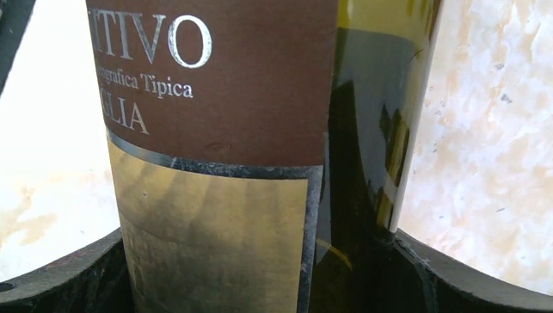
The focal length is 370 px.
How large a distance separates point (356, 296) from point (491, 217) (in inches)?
10.81

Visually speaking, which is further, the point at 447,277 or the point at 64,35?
the point at 64,35

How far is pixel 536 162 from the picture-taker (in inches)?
11.89

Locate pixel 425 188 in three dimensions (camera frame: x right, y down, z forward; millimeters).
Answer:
(114, 25, 286)

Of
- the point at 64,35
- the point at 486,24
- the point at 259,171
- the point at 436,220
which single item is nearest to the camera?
the point at 259,171

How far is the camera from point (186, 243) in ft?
0.225

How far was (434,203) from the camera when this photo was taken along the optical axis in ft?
0.952

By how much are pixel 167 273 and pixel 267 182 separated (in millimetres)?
31

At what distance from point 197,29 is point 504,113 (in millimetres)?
299

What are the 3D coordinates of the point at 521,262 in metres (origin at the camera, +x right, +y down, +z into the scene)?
(0.215, 0.093, 0.322)

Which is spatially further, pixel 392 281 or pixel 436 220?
pixel 436 220

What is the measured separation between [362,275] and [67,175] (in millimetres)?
212

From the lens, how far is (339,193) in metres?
0.066

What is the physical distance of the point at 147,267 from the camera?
0.078 m

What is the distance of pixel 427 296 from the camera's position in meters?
0.083

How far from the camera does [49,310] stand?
6.6 centimetres

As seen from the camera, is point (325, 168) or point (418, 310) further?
point (418, 310)

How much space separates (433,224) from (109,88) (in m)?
0.284

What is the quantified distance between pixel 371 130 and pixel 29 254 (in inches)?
10.04

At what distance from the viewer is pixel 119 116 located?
0.066 meters

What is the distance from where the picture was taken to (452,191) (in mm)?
291

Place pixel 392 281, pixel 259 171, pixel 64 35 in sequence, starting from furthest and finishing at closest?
pixel 64 35, pixel 392 281, pixel 259 171

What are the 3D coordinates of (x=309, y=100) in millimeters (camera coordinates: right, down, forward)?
(5, -9, 57)
